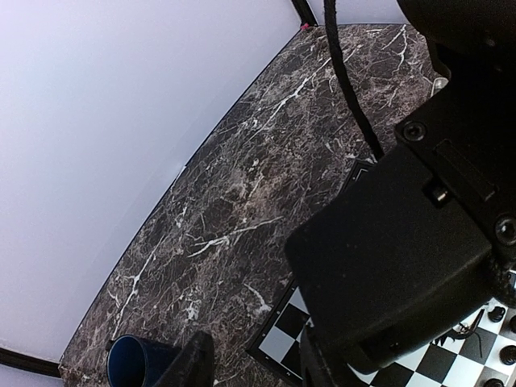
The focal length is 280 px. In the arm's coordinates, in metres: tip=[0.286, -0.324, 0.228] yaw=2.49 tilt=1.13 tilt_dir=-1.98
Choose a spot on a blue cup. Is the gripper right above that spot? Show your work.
Blue cup: pixel (139, 360)
Where the gripper would land: (353, 356)
Offset right in the picture ≈ -0.293 m
Offset up in the picture ≈ -0.001 m
Picture right, in the arm's axes = (cos(yaw), sin(yaw)) = (cos(2.49), sin(2.49)) = (-0.795, 0.606)
Picture up, in the arm's axes = (-sin(yaw), cos(yaw)) = (-0.606, -0.795)
Move = offset right × picture right + offset up × picture up = -0.293 × (-0.795, 0.606) + (-0.001) × (-0.606, -0.795) = (0.234, -0.177) m
Goal = tip + move = (0.286, -0.324) + (0.234, -0.177) = (0.520, -0.501) m
Length of the move = √(0.234² + (-0.177)²) = 0.293 m
Lined up (within 0.02 m)? 0.293 ≥ 0.02, so no
